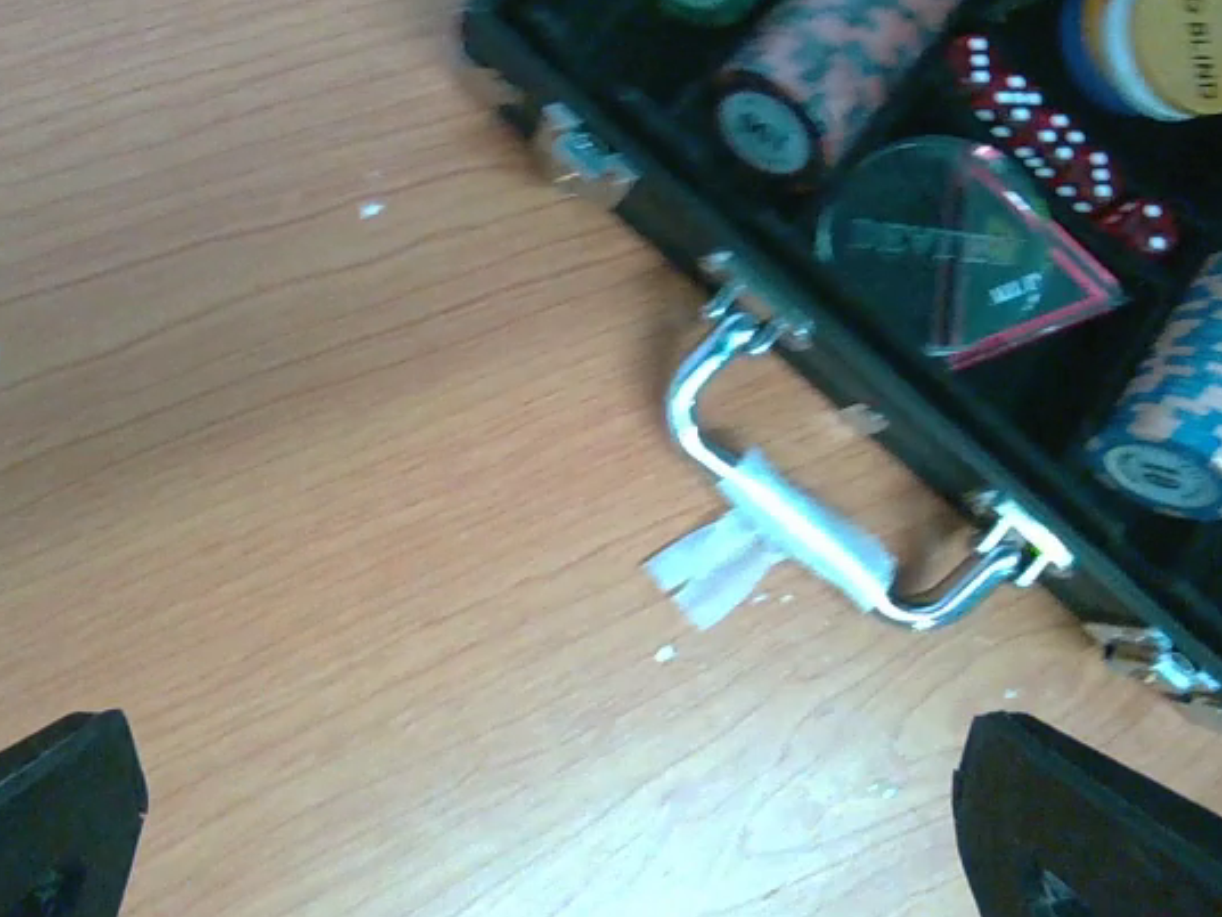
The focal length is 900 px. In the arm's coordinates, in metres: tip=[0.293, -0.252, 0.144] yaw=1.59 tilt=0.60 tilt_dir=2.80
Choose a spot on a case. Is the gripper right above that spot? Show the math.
Case: pixel (593, 76)
Spot straight below the gripper: (426, 650)
Gap right in the image ≈ 0.034 m
Gap up in the image ≈ 0.135 m
Image right, in the arm's axes = (cos(yaw), sin(yaw)) = (cos(1.59), sin(1.59)) = (-0.019, 1.000)
Image up, in the arm's axes = (-sin(yaw), cos(yaw)) = (-1.000, -0.019)
Move = gap right × image right + gap up × image up = 0.034 × (-0.019, 1.000) + 0.135 × (-1.000, -0.019) = (-0.136, 0.031) m
Target = tip + move = (0.293, -0.252) + (-0.136, 0.031) = (0.157, -0.221) m
Distance to move = √((-0.136)² + 0.031²) = 0.139 m
Lined up (within 0.02 m)? 0.139 ≥ 0.02, so no
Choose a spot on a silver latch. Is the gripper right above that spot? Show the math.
Silver latch: pixel (593, 174)
Spot straight below the gripper: (426, 650)
Gap right in the image ≈ 0.036 m
Gap up in the image ≈ 0.115 m
Image right, in the arm's axes = (cos(yaw), sin(yaw)) = (cos(1.59), sin(1.59)) = (-0.019, 1.000)
Image up, in the arm's axes = (-sin(yaw), cos(yaw)) = (-1.000, -0.019)
Move = gap right × image right + gap up × image up = 0.036 × (-0.019, 1.000) + 0.115 × (-1.000, -0.019) = (-0.116, 0.034) m
Target = tip + move = (0.293, -0.252) + (-0.116, 0.034) = (0.177, -0.218) m
Distance to move = √((-0.116)² + 0.034²) = 0.121 m
Lined up (within 0.02 m)? 0.121 ≥ 0.02, so no
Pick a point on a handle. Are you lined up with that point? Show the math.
Handle: pixel (817, 534)
Spot straight below the gripper: (426, 650)
Gap right in the image ≈ 0.102 m
Gap up in the image ≈ 0.029 m
Image right, in the arm's axes = (cos(yaw), sin(yaw)) = (cos(1.59), sin(1.59)) = (-0.019, 1.000)
Image up, in the arm's axes = (-sin(yaw), cos(yaw)) = (-1.000, -0.019)
Move = gap right × image right + gap up × image up = 0.102 × (-0.019, 1.000) + 0.029 × (-1.000, -0.019) = (-0.031, 0.101) m
Target = tip + move = (0.293, -0.252) + (-0.031, 0.101) = (0.262, -0.151) m
Distance to move = √((-0.031)² + 0.101²) = 0.106 m
Lined up (within 0.02 m)? 0.106 ≥ 0.02, so no
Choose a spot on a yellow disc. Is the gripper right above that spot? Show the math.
Yellow disc: pixel (1198, 26)
Spot straight below the gripper: (426, 650)
Gap right in the image ≈ 0.223 m
Gap up in the image ≈ 0.180 m
Image right, in the arm's axes = (cos(yaw), sin(yaw)) = (cos(1.59), sin(1.59)) = (-0.019, 1.000)
Image up, in the arm's axes = (-sin(yaw), cos(yaw)) = (-1.000, -0.019)
Move = gap right × image right + gap up × image up = 0.223 × (-0.019, 1.000) + 0.180 × (-1.000, -0.019) = (-0.184, 0.220) m
Target = tip + move = (0.293, -0.252) + (-0.184, 0.220) = (0.109, -0.032) m
Distance to move = √((-0.184)² + 0.220²) = 0.287 m
Lined up (within 0.02 m)? 0.287 ≥ 0.02, so no
